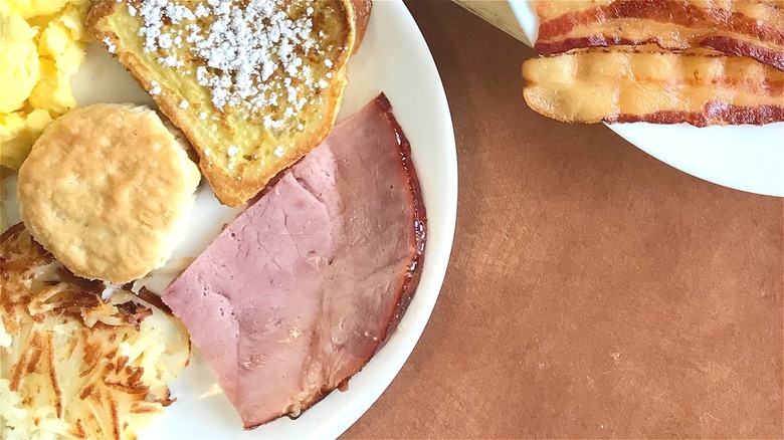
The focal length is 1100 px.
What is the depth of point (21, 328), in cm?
43.9
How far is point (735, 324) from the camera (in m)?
0.48
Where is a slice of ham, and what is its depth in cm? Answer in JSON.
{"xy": [311, 272], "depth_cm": 45.2}
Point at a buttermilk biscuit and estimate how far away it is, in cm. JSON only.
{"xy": [108, 192], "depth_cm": 42.4}
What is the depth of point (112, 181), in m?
0.42
